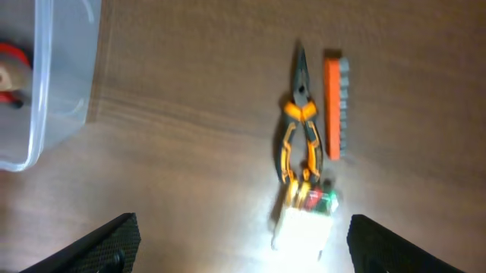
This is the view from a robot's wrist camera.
orange bit strip (x, y)	column 335, row 106
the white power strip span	Not in this picture
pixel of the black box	Can't see any black box
